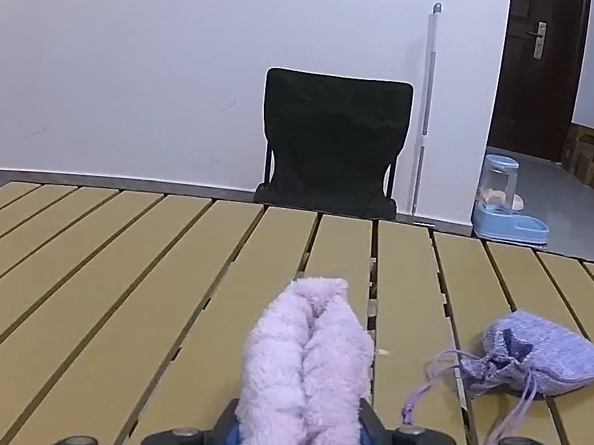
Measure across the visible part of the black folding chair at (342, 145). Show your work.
Real span ~ 33.9 cm
Edges: (266, 137), (400, 152)
Span in pixels = sqrt((400 - 266)**2 + (152 - 137)**2) = 135 px
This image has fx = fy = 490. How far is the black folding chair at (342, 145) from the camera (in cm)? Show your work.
Depth = focal length * real span / span in pixels = 490 * 33.9 / 135 = 123.0 cm
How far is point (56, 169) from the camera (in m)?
1.864
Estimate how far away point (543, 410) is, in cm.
26.6
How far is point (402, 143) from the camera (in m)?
1.146
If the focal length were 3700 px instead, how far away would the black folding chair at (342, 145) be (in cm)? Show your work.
Depth = focal length * real span / span in pixels = 3700 * 33.9 / 135 = 929.1 cm
